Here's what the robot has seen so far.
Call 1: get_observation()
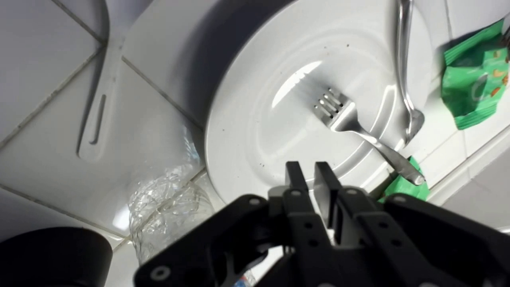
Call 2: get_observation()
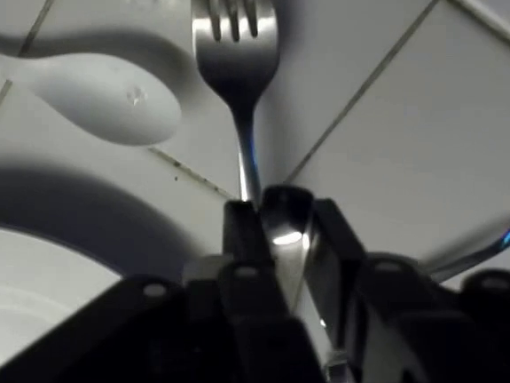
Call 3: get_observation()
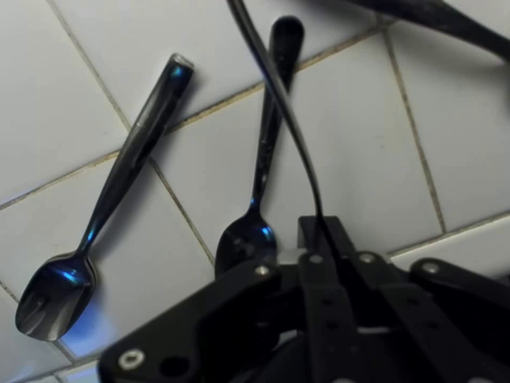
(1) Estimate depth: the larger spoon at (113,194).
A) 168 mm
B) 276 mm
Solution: A) 168 mm
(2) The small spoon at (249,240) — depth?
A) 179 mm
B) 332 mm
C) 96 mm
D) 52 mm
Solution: A) 179 mm
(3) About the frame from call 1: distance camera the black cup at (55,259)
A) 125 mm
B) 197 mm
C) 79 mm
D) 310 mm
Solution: B) 197 mm
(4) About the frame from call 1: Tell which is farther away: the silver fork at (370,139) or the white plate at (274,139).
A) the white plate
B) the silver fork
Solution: B) the silver fork
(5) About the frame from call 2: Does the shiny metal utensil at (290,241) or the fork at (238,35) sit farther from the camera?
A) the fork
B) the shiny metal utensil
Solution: A) the fork
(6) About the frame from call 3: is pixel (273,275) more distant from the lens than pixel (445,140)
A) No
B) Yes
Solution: A) No
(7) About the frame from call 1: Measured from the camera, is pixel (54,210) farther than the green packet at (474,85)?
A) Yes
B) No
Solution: B) No
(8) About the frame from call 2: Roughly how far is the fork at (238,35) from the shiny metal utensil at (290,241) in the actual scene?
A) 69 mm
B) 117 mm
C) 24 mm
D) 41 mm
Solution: A) 69 mm
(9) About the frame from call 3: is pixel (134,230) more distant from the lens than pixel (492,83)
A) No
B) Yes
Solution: B) Yes
